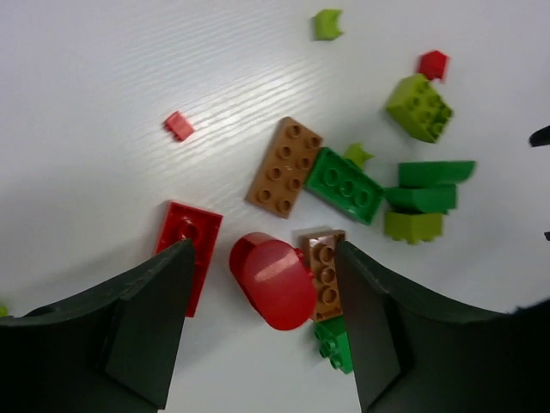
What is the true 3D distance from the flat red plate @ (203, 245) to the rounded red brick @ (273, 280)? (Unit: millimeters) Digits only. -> 48
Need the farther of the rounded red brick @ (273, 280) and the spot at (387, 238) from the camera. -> spot at (387, 238)
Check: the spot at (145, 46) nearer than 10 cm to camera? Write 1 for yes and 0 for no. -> 0
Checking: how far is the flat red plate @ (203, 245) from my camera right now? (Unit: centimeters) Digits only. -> 20.4
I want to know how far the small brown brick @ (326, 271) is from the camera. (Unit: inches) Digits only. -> 9.9
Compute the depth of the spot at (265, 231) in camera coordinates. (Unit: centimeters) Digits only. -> 23.7
